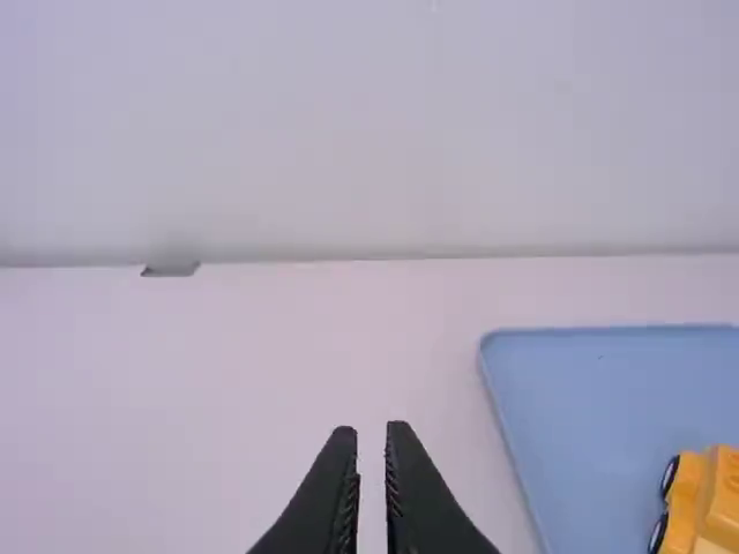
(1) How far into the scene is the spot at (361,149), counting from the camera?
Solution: about 0.533 m
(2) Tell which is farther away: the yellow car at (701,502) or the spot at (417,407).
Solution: the spot at (417,407)
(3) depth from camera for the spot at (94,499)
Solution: about 0.298 m
